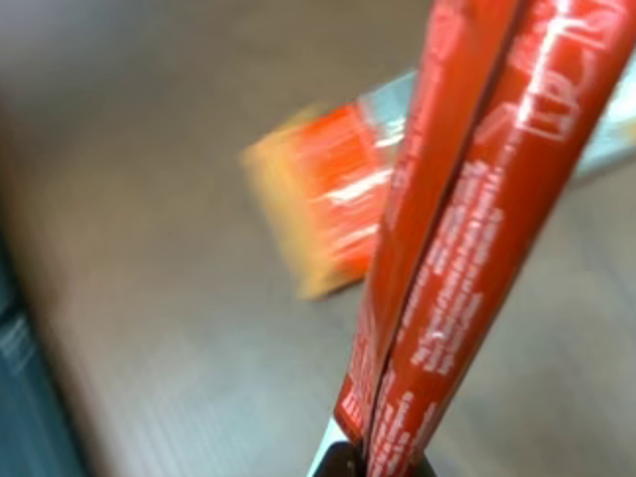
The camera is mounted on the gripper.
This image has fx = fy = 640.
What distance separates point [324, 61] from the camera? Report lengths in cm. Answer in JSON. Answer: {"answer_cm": 35.6}
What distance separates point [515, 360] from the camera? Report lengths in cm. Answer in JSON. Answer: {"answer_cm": 28.9}
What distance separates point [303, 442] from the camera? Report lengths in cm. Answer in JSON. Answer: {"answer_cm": 32.4}
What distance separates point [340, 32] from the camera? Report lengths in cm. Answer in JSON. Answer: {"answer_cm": 35.5}
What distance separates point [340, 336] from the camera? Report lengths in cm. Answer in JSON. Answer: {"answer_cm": 32.4}
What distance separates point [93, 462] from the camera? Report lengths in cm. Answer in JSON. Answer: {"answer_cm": 37.0}
